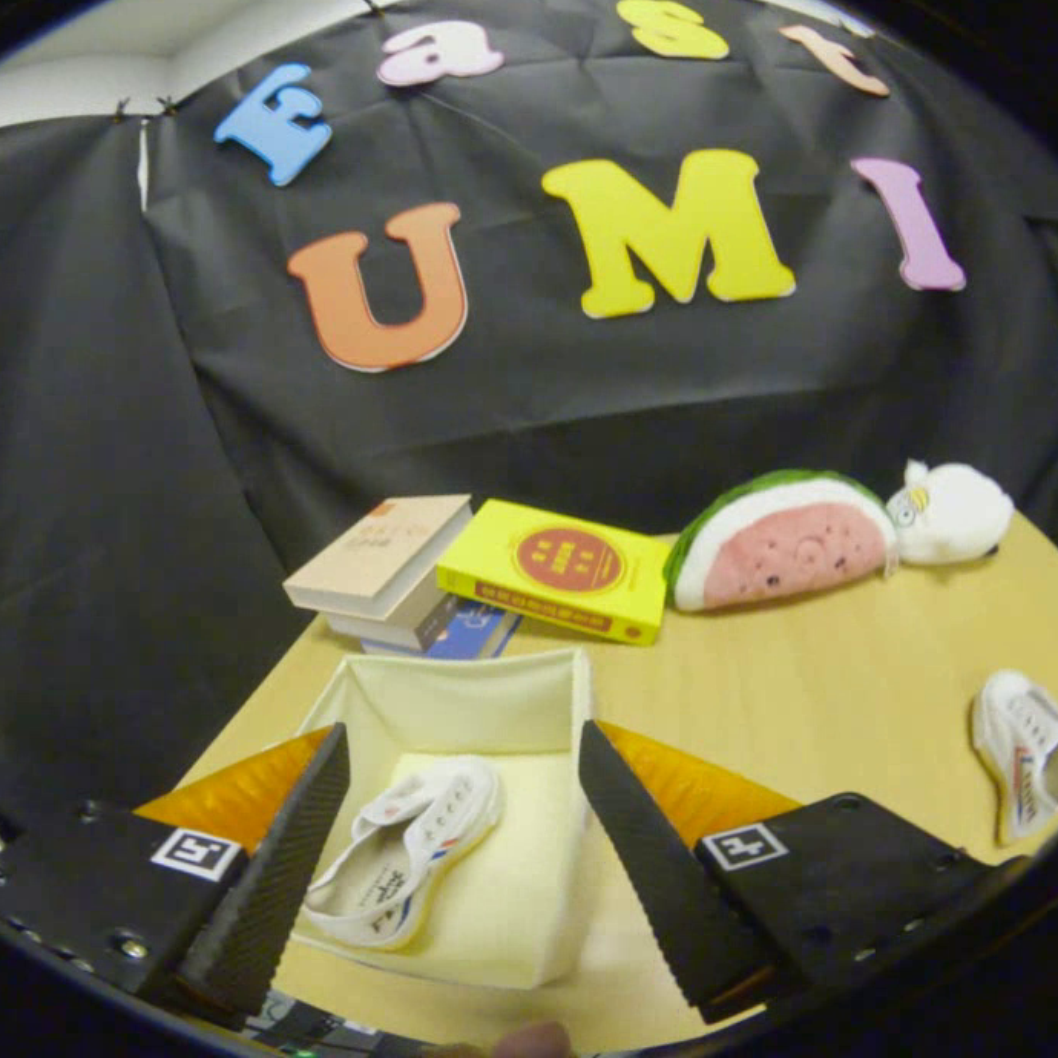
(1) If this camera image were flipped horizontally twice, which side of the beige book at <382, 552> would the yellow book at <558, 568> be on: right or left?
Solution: right
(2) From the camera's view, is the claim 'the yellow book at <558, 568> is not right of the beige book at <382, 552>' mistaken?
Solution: yes
